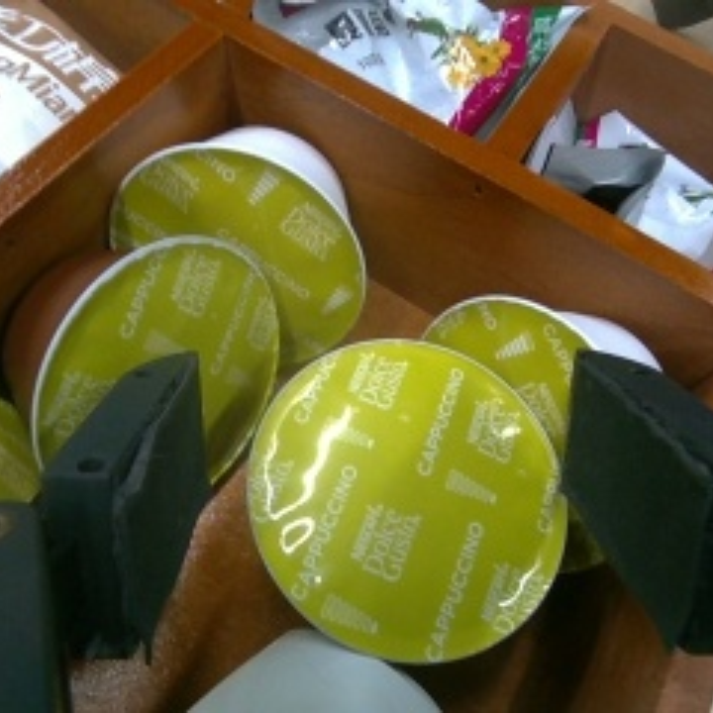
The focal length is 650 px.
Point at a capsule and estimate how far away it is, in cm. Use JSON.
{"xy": [405, 497], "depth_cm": 9.9}
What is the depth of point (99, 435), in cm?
7.3
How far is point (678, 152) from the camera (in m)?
0.161
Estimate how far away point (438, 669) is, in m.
0.126
